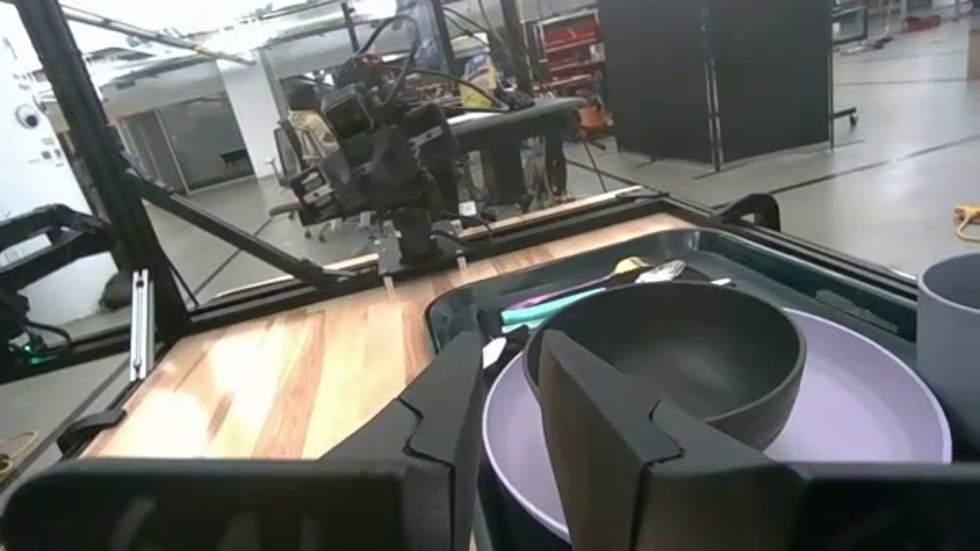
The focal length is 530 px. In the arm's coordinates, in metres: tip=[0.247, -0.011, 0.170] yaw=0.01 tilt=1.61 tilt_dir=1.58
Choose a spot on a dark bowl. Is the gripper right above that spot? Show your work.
Dark bowl: pixel (694, 337)
Where the gripper would land: below the picture
Gap right in the picture ≈ 0.121 m
Gap up in the picture ≈ 0.218 m
Picture right, in the arm's axes = (cos(yaw), sin(yaw)) = (cos(0.01), sin(0.01)) = (1.000, 0.010)
Picture up, in the arm's axes = (-sin(yaw), cos(yaw)) = (-0.010, 1.000)
Move = gap right × picture right + gap up × picture up = 0.121 × (1.000, 0.010) + 0.218 × (-0.010, 1.000) = (0.119, 0.219) m
Target = tip + move = (0.247, -0.011) + (0.119, 0.219) = (0.366, 0.208) m
Length of the move = √(0.119² + 0.219²) = 0.249 m
Lined up (within 0.02 m)? 0.249 ≥ 0.02, so no
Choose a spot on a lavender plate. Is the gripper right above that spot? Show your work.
Lavender plate: pixel (869, 417)
Where the gripper would land: below the picture
Gap right in the picture ≈ 0.197 m
Gap up in the picture ≈ 0.162 m
Picture right, in the arm's axes = (cos(yaw), sin(yaw)) = (cos(0.01), sin(0.01)) = (1.000, 0.010)
Picture up, in the arm's axes = (-sin(yaw), cos(yaw)) = (-0.010, 1.000)
Move = gap right × picture right + gap up × picture up = 0.197 × (1.000, 0.010) + 0.162 × (-0.010, 1.000) = (0.195, 0.164) m
Target = tip + move = (0.247, -0.011) + (0.195, 0.164) = (0.442, 0.153) m
Length of the move = √(0.195² + 0.164²) = 0.255 m
Lined up (within 0.02 m)? 0.255 ≥ 0.02, so no
